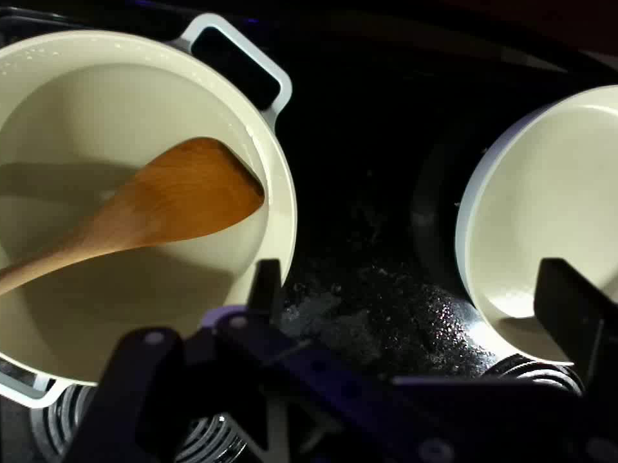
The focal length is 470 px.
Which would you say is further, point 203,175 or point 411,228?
point 411,228

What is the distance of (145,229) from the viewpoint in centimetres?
39.2

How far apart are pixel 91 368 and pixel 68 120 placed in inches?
7.81

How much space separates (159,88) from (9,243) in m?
0.17

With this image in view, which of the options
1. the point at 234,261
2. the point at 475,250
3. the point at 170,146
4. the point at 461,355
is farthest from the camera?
the point at 461,355

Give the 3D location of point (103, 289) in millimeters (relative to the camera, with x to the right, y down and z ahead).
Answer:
(-184, 52, 429)

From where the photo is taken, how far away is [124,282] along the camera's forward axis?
0.43 m

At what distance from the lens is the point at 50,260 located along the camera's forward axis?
347 mm

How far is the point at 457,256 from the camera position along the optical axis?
0.48 metres

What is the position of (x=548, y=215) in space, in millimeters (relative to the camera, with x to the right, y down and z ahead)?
(263, -17, 512)

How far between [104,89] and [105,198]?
9.2 centimetres

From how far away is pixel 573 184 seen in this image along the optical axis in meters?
0.51

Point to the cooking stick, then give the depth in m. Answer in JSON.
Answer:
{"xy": [178, 199], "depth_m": 0.404}

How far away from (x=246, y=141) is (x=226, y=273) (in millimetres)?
124

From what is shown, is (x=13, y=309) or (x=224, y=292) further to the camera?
(x=224, y=292)

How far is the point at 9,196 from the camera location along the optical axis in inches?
15.39

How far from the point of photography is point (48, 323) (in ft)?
1.25

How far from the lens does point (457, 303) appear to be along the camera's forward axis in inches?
21.03

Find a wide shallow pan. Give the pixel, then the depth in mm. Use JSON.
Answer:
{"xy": [591, 193], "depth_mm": 515}
